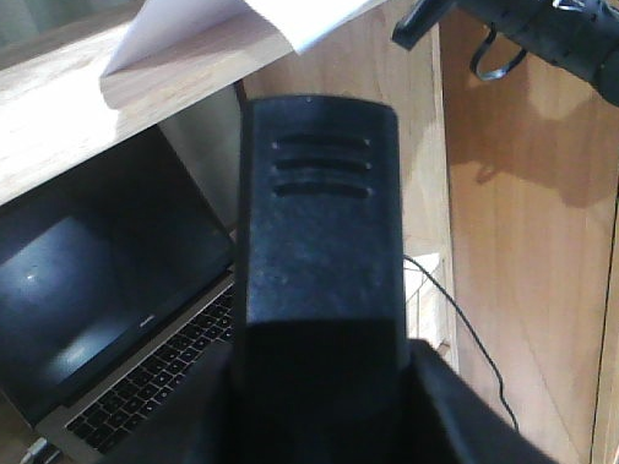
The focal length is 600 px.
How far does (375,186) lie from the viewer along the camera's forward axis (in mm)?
103

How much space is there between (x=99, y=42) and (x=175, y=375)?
1.146ft

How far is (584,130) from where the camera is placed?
0.665 metres

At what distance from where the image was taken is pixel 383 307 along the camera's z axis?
0.095m

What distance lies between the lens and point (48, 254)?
24.81 inches

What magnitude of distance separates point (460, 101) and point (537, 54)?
291 millimetres

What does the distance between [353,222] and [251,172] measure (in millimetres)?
19

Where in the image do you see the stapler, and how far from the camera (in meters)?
[319, 208], 0.102 meters

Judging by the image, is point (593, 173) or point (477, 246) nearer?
point (593, 173)

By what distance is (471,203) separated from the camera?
81.3 cm

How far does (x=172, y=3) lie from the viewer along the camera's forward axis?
14.20 inches

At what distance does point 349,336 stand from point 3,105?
0.372 meters

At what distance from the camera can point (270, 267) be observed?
0.096 metres

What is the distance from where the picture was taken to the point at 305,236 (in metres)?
0.100

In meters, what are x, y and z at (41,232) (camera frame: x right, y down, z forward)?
(-0.273, 0.000, 0.625)

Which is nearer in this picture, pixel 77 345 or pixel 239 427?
pixel 239 427

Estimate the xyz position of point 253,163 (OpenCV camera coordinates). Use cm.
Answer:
(-1.0, -1.2, 10.4)

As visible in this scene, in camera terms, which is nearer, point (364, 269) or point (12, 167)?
point (364, 269)
